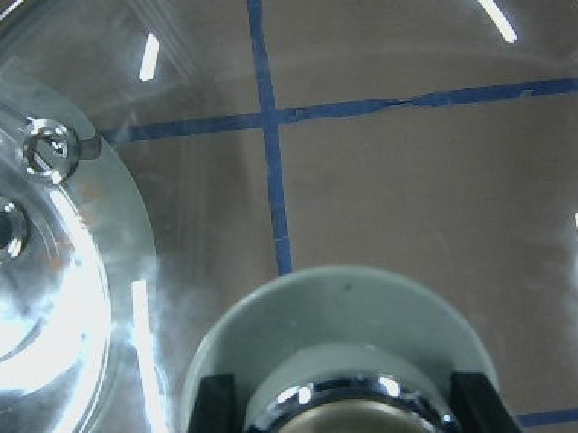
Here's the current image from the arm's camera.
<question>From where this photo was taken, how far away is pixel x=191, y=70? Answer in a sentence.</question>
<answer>Pixel x=191, y=70 is at a depth of 45.8 centimeters.</answer>
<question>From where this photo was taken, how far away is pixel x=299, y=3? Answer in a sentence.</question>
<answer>Pixel x=299, y=3 is at a depth of 45.5 centimeters.</answer>
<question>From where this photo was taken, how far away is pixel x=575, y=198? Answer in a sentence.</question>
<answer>Pixel x=575, y=198 is at a depth of 48.4 centimeters.</answer>
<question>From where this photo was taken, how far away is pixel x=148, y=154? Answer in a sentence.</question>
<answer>Pixel x=148, y=154 is at a depth of 47.0 centimeters.</answer>
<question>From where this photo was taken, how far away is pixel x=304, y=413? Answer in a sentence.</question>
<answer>Pixel x=304, y=413 is at a depth of 12.9 centimeters.</answer>
